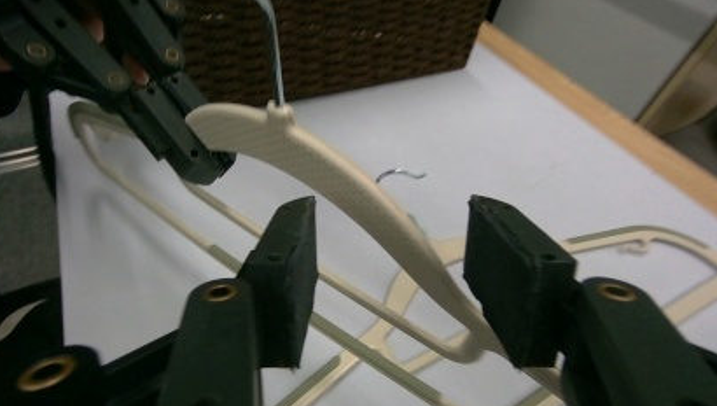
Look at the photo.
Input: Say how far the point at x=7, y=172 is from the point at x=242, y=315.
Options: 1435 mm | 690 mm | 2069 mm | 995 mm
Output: 1435 mm
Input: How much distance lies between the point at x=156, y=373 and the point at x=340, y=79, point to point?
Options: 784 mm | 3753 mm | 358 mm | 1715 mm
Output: 358 mm
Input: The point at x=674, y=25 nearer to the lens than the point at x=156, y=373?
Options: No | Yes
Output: No
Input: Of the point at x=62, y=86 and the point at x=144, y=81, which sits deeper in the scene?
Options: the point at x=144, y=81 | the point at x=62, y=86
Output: the point at x=144, y=81
